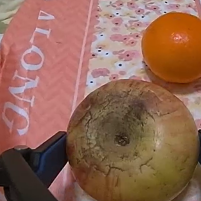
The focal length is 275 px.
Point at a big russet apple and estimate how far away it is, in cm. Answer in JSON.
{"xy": [132, 145], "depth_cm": 11.9}
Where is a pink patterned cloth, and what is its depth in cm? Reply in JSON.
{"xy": [45, 53], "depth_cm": 23.5}
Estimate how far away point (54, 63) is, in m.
0.23
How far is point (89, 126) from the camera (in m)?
0.13
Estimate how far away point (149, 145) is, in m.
0.12
